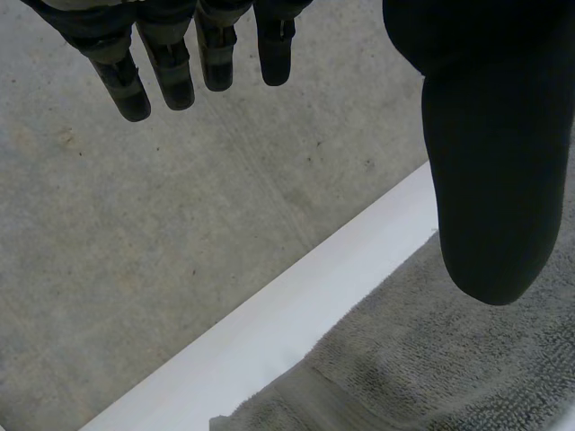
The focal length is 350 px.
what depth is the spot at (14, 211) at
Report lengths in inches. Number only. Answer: 21.9
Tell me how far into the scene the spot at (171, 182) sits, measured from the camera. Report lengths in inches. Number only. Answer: 24.8
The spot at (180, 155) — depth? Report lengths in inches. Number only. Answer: 25.1
